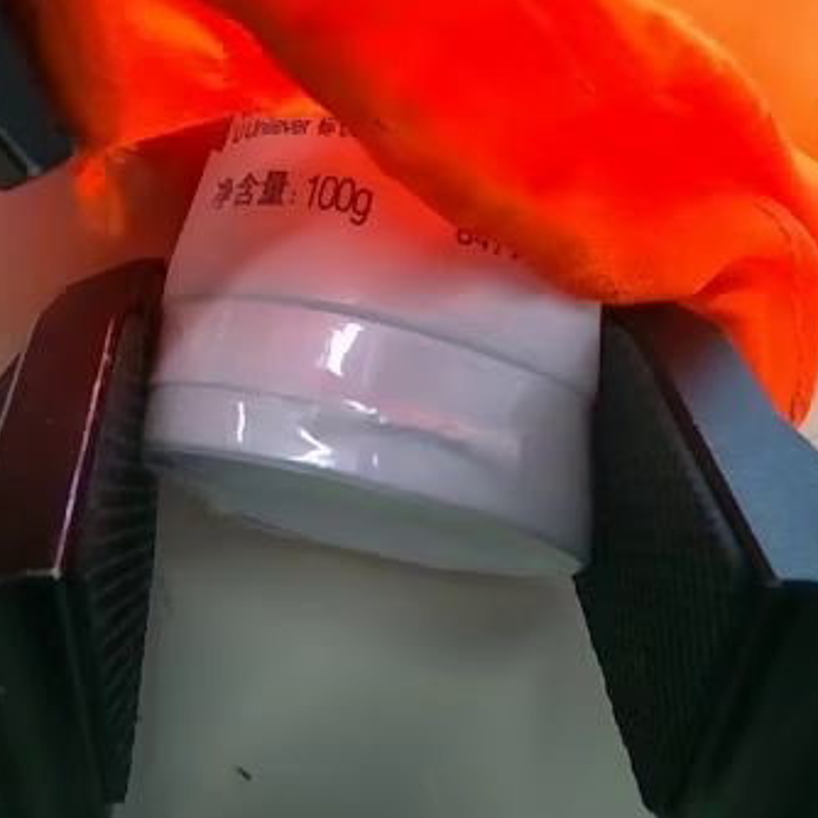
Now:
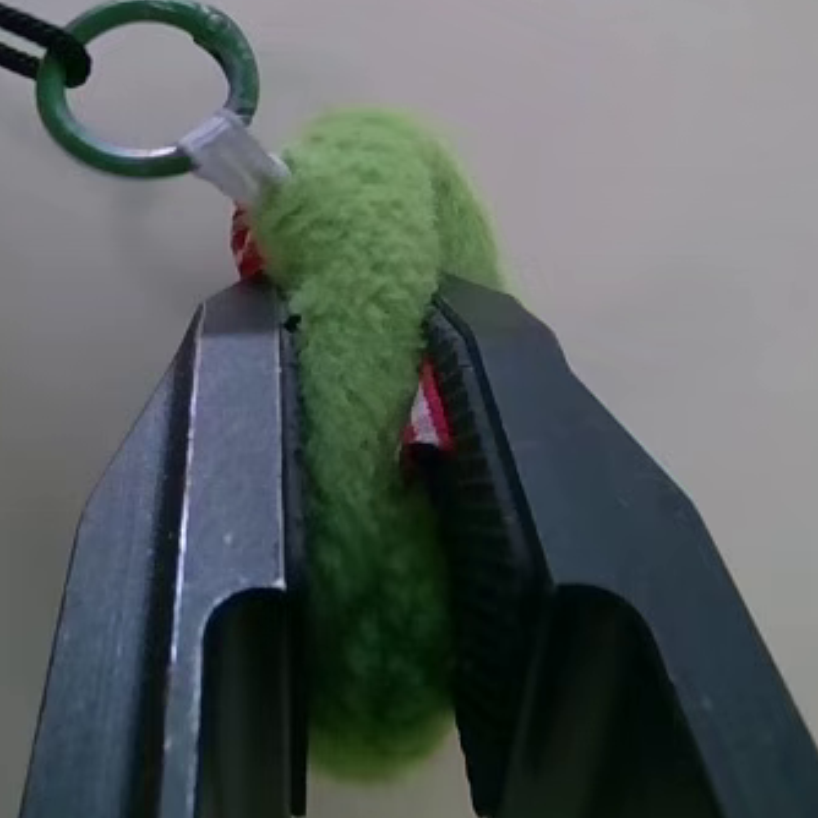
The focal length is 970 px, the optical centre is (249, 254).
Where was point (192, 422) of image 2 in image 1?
on the gripper
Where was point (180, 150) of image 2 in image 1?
out of view
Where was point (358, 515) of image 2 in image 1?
moved
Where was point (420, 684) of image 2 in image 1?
on the gripper
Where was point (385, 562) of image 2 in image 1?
moved
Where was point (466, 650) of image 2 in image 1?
on the gripper
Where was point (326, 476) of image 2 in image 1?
moved
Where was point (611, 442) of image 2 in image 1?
on the gripper
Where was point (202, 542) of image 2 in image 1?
moved
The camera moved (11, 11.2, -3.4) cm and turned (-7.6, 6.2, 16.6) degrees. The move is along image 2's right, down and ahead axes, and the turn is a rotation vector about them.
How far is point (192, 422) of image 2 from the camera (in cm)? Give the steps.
Same point in image 1: it moves with the camera, so can't triangulate
Depth by eye ≈ 6.6 cm
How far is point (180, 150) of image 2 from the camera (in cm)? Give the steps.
Same point in image 1: out of view, so can't triangulate
Depth by eye ≈ 9.0 cm
